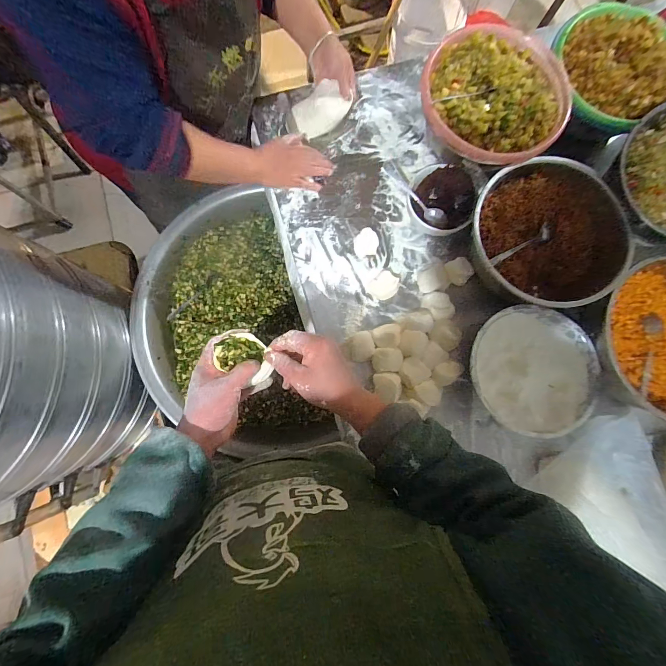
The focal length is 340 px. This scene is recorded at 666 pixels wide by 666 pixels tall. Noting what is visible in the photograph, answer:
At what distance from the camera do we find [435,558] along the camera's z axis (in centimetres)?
25.7

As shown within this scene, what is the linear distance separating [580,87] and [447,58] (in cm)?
26.0

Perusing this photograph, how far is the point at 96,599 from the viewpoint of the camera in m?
0.286

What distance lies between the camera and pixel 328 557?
24.8 centimetres

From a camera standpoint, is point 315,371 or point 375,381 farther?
point 375,381

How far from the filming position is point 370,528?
0.289 meters

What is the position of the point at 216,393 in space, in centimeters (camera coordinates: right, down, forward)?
(-14.2, 7.4, 41.0)

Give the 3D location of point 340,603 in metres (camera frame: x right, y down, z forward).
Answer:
(0.005, 0.168, 0.211)

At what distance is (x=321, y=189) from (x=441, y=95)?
26.4 centimetres

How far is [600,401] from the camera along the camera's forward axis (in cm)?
57.8

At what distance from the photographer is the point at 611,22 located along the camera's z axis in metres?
0.611

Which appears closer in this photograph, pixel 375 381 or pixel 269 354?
pixel 269 354

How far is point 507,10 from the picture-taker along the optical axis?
173.9cm

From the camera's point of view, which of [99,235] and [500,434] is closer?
[500,434]

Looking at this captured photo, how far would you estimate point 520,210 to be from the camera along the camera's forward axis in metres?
0.596

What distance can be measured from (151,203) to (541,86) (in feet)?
2.764

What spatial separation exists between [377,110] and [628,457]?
818 millimetres

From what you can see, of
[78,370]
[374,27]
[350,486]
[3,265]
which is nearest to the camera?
[350,486]

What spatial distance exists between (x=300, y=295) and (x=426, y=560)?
509 mm

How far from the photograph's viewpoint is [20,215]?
1529 millimetres

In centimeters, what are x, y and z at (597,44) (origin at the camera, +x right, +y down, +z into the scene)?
(47.5, -51.7, 60.7)

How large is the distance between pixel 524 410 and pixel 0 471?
868mm

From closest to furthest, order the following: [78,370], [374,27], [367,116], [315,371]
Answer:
1. [315,371]
2. [78,370]
3. [367,116]
4. [374,27]
